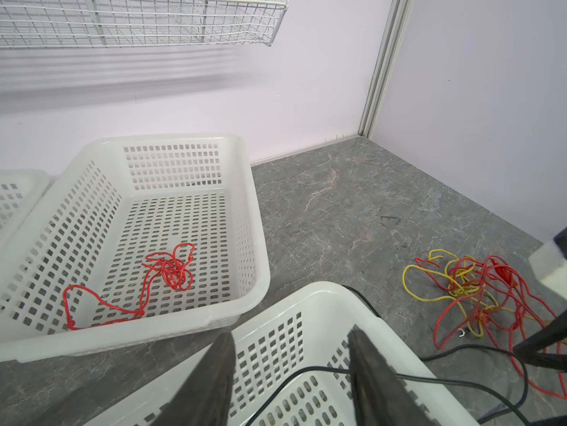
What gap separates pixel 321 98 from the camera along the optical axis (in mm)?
648

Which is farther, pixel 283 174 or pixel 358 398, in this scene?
pixel 283 174

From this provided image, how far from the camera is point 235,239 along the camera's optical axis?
401 mm

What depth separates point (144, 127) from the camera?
0.455 m

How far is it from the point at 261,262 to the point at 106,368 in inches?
8.32

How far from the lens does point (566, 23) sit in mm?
402

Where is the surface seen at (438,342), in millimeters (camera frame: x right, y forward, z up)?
(207, 317, -161)

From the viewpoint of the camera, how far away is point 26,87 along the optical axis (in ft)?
1.139

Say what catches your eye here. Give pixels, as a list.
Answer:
- red cable (168, 271)

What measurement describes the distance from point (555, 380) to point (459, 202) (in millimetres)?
338

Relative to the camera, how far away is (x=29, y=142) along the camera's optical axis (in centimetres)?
38.0

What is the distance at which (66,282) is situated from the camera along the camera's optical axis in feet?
0.980

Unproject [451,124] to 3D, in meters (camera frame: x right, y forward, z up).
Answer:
(0.425, 0.592, 0.209)

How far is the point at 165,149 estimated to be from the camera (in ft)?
1.476

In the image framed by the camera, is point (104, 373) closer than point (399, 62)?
Yes

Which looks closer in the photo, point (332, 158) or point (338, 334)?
point (338, 334)

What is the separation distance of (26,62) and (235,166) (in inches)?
12.27

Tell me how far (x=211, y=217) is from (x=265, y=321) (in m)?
0.271
